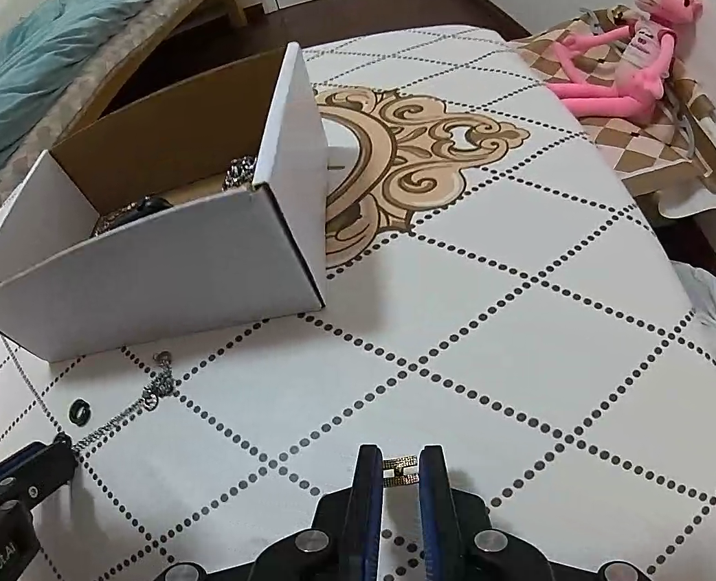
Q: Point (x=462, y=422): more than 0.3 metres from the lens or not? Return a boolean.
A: false
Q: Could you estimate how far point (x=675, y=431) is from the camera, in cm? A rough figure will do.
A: Roughly 11 centimetres.
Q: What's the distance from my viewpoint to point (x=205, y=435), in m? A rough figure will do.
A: Depth: 0.15 metres.
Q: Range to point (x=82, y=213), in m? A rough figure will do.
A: Roughly 0.24 metres from the viewpoint.
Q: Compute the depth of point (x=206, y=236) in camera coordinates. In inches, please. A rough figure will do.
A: 5 inches from the camera.
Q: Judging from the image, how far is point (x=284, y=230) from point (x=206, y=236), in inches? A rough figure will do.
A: Somewhere around 1 inch.
